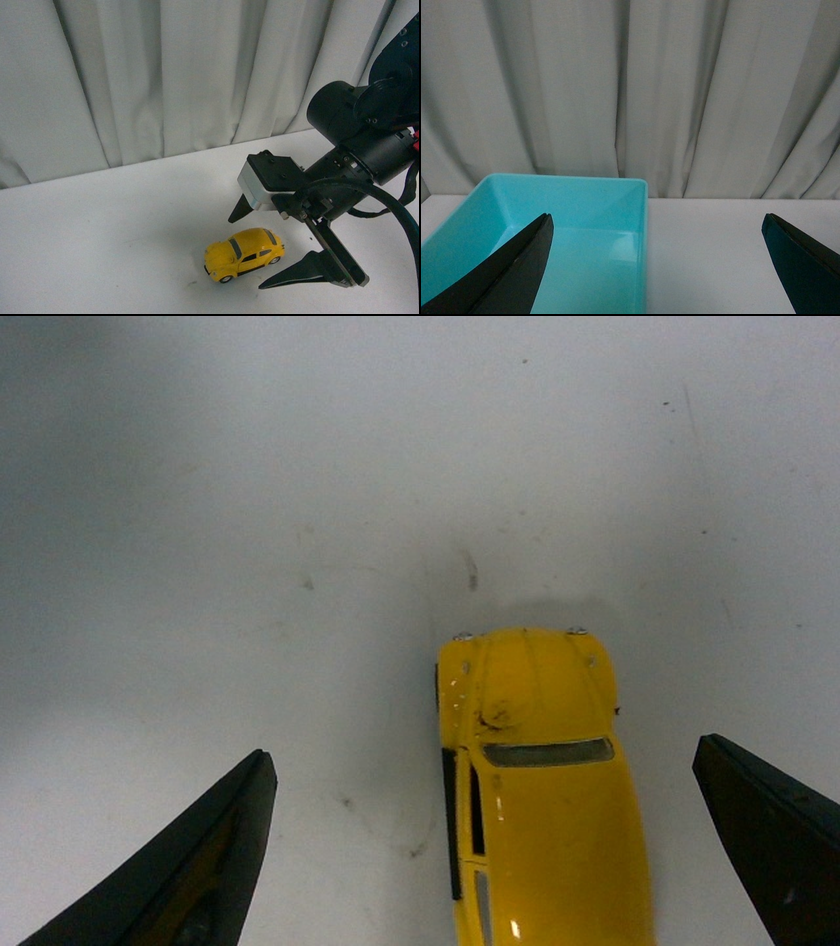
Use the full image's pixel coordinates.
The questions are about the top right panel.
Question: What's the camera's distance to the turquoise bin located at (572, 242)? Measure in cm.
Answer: 41.3 centimetres

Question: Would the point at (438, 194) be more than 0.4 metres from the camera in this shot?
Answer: yes

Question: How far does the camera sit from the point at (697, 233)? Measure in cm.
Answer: 43.8 centimetres

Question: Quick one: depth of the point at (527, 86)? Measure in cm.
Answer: 38.7 centimetres

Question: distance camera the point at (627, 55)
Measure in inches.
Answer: 13.8 inches

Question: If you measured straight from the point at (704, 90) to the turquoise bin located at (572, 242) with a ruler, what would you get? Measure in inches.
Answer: 12.2 inches

